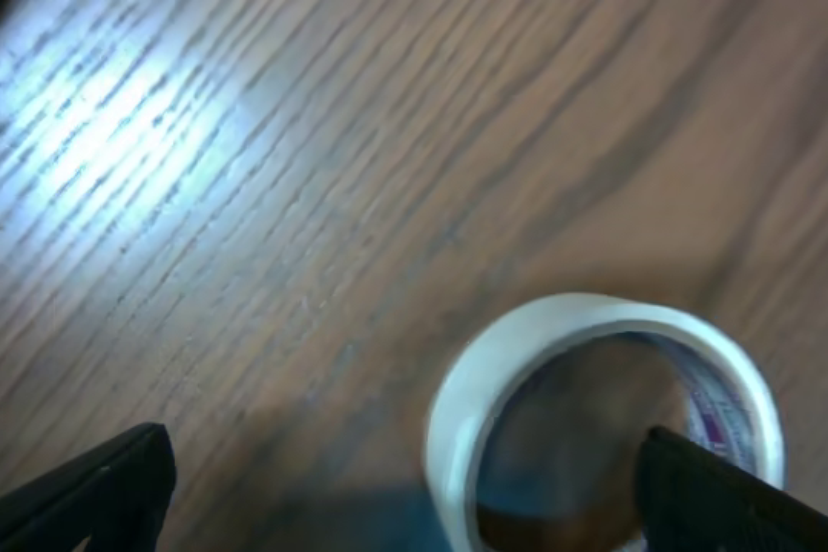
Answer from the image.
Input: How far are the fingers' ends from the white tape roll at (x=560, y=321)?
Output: around 50 millimetres
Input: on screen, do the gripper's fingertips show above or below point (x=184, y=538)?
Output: above
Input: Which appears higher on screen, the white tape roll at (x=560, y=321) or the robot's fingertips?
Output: the white tape roll at (x=560, y=321)
